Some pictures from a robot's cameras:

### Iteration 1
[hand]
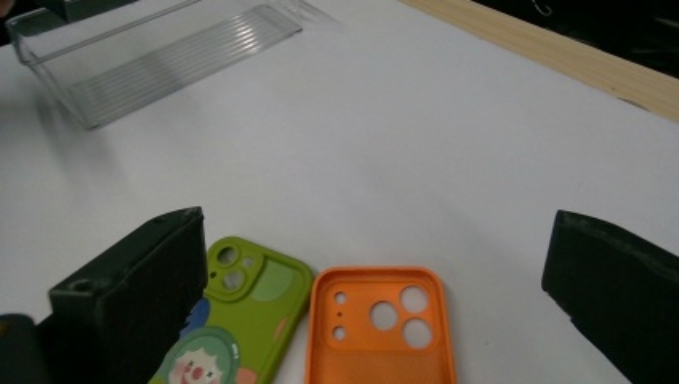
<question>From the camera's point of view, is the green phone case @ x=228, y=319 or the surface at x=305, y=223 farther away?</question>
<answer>The surface at x=305, y=223</answer>
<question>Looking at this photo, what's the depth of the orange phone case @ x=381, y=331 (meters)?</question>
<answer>Around 0.195 metres</answer>

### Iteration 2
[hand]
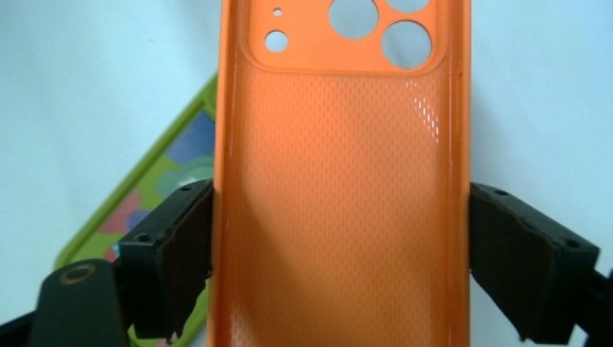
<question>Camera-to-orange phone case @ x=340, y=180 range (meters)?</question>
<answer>Around 0.089 metres</answer>
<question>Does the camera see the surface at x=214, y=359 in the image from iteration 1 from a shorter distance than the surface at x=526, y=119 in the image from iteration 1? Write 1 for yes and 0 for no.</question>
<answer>1</answer>

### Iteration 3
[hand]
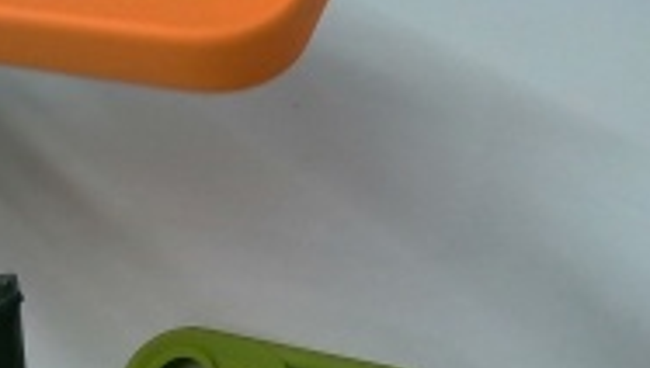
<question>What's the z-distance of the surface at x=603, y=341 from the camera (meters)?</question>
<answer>Around 0.171 metres</answer>
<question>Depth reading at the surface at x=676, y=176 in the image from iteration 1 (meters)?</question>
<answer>Around 0.238 metres</answer>
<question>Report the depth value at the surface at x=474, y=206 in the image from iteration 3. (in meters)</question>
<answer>Around 0.200 metres</answer>
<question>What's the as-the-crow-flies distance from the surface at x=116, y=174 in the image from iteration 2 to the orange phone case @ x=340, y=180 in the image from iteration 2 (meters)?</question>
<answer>Around 0.133 metres</answer>
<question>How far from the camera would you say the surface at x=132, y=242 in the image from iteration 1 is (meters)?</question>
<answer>Around 0.069 metres</answer>
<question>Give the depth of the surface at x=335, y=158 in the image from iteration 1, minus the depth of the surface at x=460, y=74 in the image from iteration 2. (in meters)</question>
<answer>0.193 metres</answer>
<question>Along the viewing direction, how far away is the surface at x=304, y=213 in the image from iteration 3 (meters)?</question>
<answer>Around 0.207 metres</answer>
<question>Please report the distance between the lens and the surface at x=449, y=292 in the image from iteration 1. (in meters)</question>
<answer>Around 0.207 metres</answer>
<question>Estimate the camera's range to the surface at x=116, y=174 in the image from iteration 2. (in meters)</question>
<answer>Around 0.165 metres</answer>
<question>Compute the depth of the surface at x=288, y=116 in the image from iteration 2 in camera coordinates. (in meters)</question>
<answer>Around 0.090 metres</answer>
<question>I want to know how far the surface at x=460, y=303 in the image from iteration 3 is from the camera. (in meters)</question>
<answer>Around 0.182 metres</answer>
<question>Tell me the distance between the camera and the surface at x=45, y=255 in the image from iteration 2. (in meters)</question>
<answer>Around 0.158 metres</answer>
